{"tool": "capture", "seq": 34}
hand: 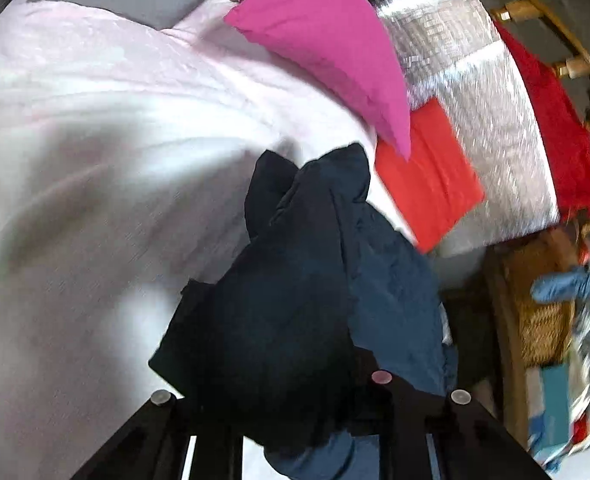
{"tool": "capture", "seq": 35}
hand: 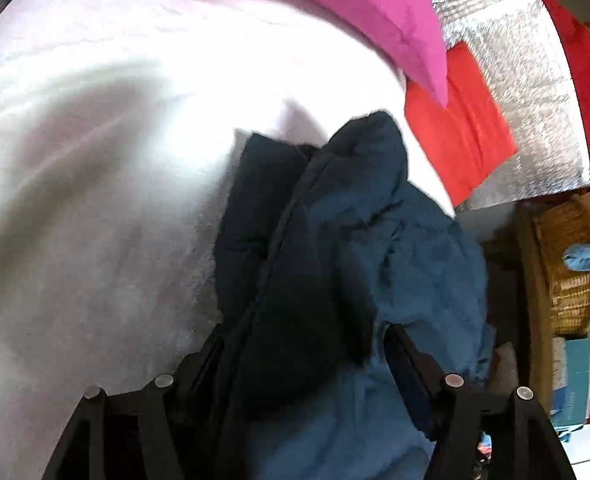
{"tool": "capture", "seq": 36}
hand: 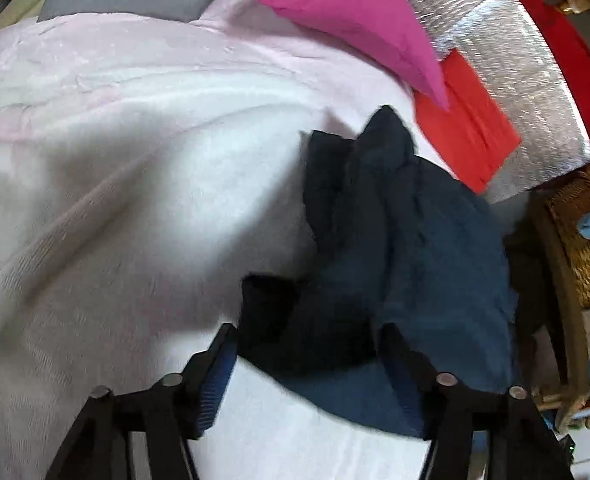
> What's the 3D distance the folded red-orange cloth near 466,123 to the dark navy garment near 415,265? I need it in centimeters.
71.4
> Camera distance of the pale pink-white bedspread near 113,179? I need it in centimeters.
12.2
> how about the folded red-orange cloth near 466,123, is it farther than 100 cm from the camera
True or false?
False
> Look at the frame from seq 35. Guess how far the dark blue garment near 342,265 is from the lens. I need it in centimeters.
11.9
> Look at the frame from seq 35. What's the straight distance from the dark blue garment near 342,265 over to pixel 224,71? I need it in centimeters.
18.0
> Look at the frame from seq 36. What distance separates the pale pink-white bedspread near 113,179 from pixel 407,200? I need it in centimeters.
20.0
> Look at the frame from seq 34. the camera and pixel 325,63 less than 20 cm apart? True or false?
False
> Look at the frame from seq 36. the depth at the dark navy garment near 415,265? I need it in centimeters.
16.7
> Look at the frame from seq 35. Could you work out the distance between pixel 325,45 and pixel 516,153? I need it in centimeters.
78.8
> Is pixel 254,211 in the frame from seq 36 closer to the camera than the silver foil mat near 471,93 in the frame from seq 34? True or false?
True
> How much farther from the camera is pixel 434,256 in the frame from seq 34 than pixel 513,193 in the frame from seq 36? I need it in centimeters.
25.3
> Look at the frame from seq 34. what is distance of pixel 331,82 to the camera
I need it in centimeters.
34.8
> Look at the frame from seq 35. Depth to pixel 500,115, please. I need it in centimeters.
55.7
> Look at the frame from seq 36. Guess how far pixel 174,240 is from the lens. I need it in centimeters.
13.2
